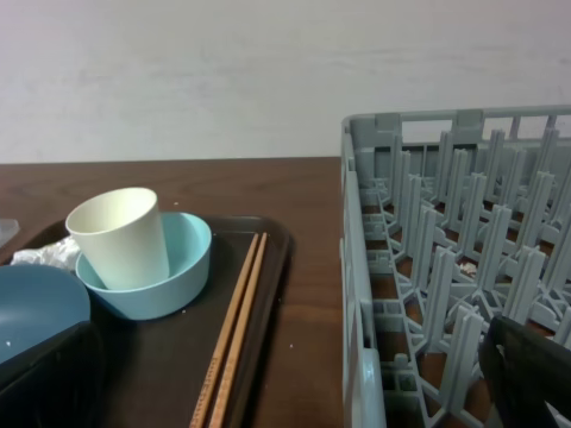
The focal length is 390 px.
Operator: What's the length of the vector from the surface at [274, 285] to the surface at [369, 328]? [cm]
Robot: 17.8
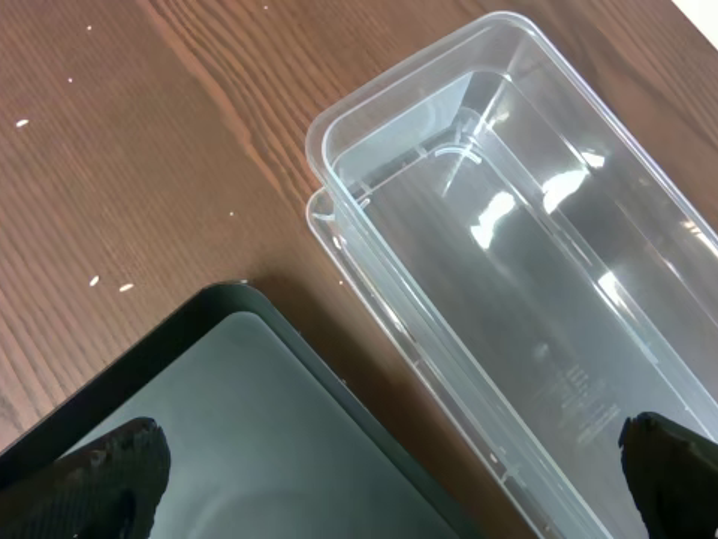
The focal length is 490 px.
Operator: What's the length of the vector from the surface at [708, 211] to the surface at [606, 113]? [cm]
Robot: 12.4
